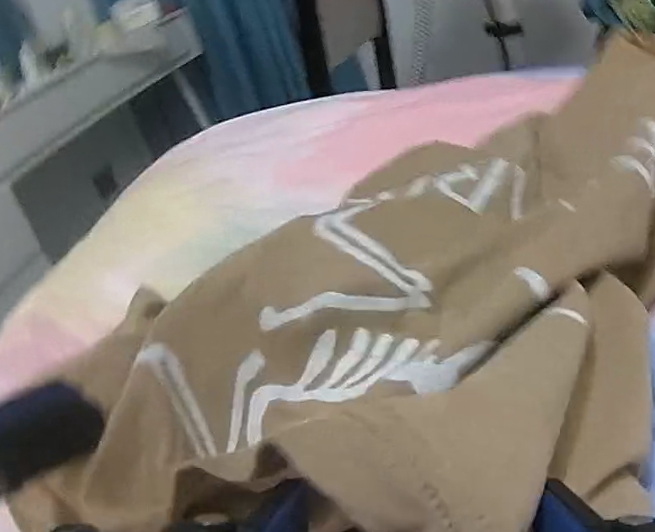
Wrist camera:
How far away does pixel [615, 481] sit from the point where this was shot?
about 0.15 metres
Could you estimate how far pixel [279, 209] is from the camera?
about 0.47 metres
How much distance separates the camera from pixel [264, 124]?
about 0.64 metres
Let me know the depth of pixel [159, 134].
about 2.26 metres
What's the 3D distance pixel [615, 481] to pixel [279, 209]?
about 0.36 metres
Find the depth of pixel [617, 21].
about 1.29 metres
